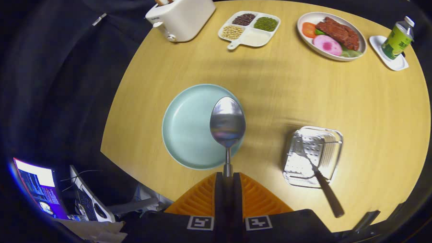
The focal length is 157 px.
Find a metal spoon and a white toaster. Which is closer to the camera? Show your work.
Metal spoon: at (226, 122), depth ≈ 15.3 cm
White toaster: at (181, 11), depth ≈ 34.1 cm
Comparison: 15.3 < 34.1
Answer: metal spoon
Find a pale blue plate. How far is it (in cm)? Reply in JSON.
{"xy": [188, 125], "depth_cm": 35.9}
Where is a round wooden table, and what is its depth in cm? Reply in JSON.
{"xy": [350, 97], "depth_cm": 27.4}
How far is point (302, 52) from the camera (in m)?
0.341
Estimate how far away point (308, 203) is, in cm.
24.4
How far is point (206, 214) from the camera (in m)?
0.073
